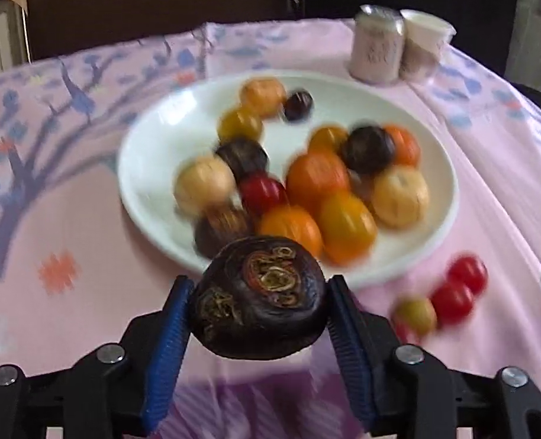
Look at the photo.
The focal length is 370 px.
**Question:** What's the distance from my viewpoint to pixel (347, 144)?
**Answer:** Approx. 24.6 centimetres.

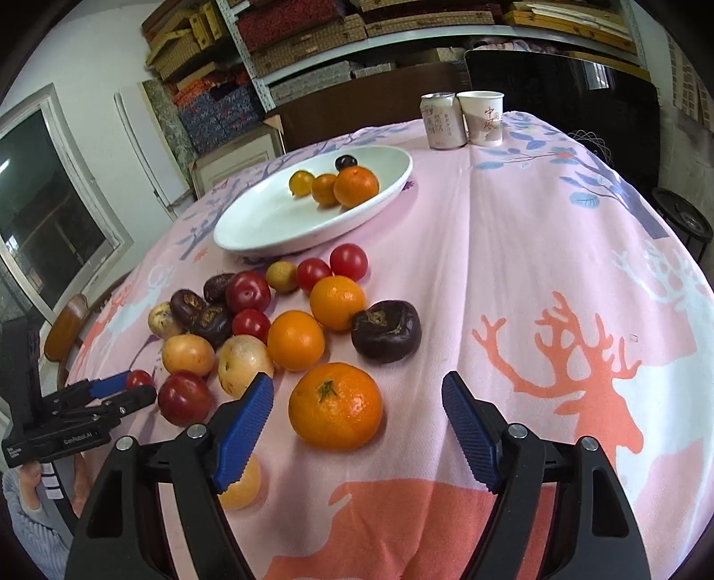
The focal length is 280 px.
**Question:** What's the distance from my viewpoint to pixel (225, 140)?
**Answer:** Approx. 123.5 centimetres.

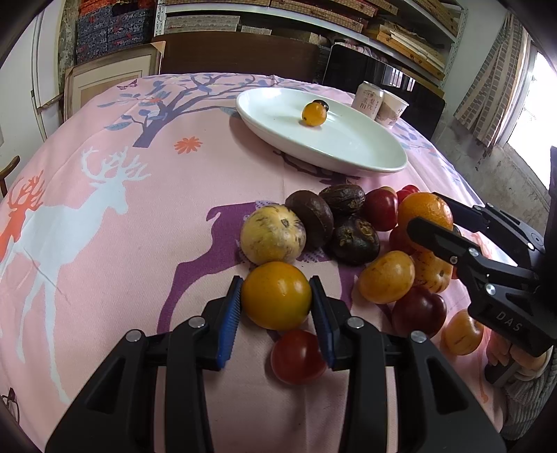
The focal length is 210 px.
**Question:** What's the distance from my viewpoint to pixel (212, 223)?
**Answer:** Approx. 15.6 centimetres.

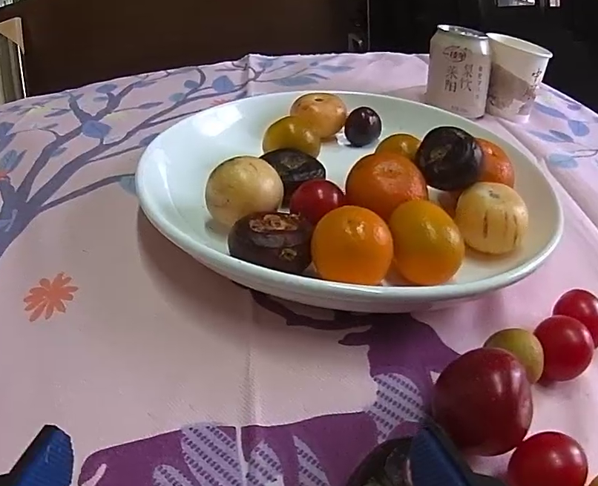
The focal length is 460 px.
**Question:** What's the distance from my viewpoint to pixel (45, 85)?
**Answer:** Approx. 98.8 centimetres.

